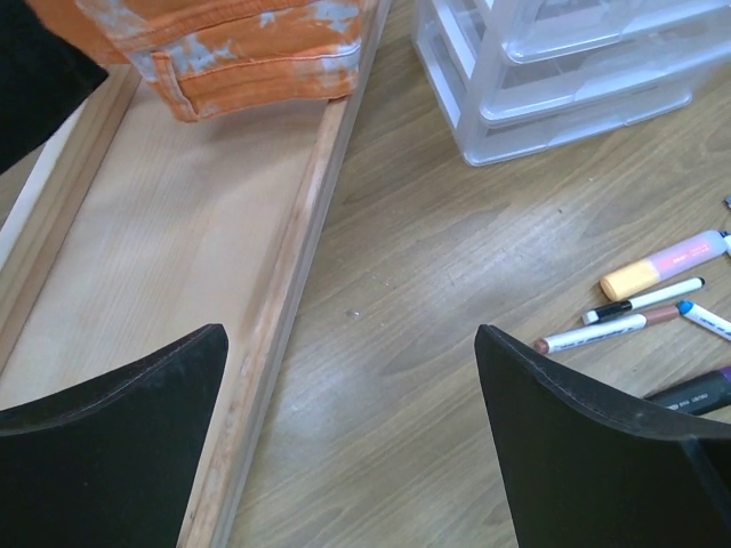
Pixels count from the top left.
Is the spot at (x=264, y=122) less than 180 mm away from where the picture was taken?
Nope
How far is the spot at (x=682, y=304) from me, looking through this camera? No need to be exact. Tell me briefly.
Close to 375 mm.
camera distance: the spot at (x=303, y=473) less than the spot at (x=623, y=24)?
Nope
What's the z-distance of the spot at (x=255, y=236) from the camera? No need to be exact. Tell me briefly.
Looks like 400 mm.
